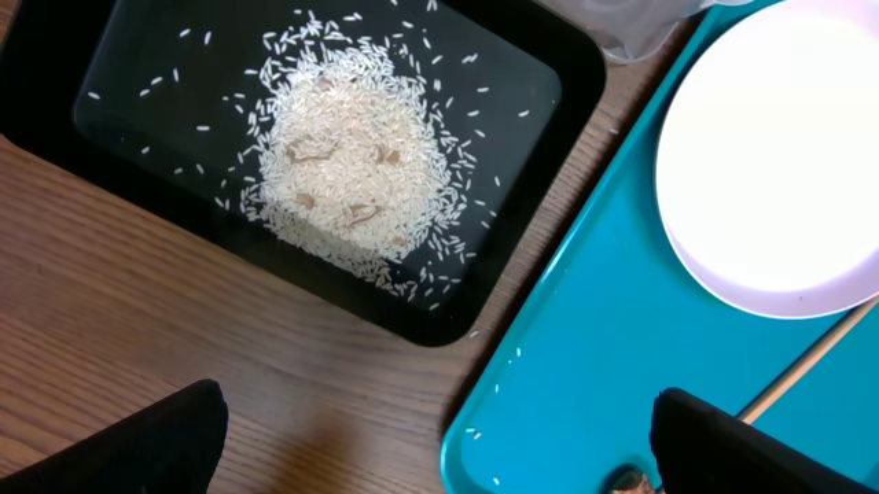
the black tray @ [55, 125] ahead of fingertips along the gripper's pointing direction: 0.184 m.
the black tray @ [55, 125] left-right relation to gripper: Left.
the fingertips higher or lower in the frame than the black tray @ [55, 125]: Lower.
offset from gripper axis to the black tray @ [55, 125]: Left by 0.218 m / up by 0.024 m.
